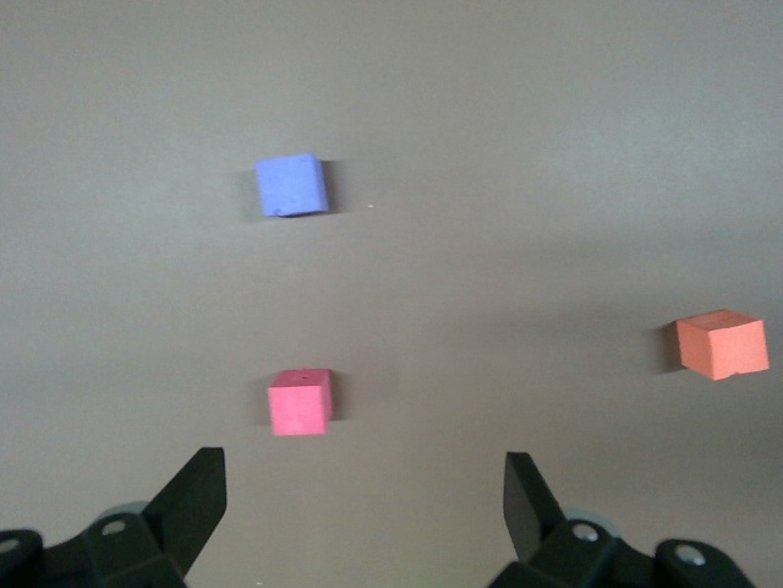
In the image, does the purple-blue cube at pixel (291, 186) appear up or down from the pinkish-red cube at pixel (300, 392)?
up
Quick check: if the gripper pushes 200 mm straight ahead, do the fingertips stop short of the purple-blue cube at pixel (291, 186)?
yes
As seen from the wrist camera, should the pinkish-red cube at pixel (300, 392) be pushed left or right so that it lines up with the gripper?
right
If the goal is alignment with the purple-blue cube at pixel (291, 186), is the correct sideways move for the gripper right or left?
left
